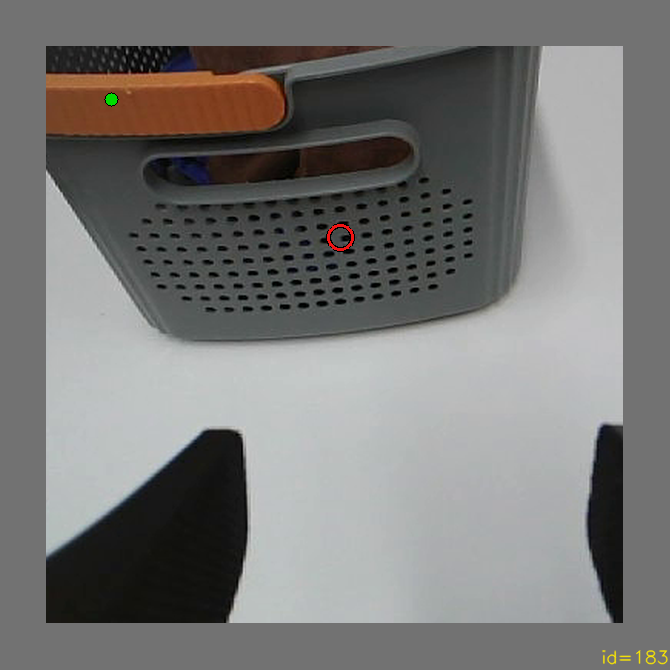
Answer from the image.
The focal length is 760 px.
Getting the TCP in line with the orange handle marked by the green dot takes 11.4 cm to the left and 3.4 cm up.
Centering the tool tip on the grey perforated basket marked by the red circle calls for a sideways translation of 3.3 cm to the left.
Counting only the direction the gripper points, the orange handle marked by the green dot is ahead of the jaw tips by 20.0 cm.
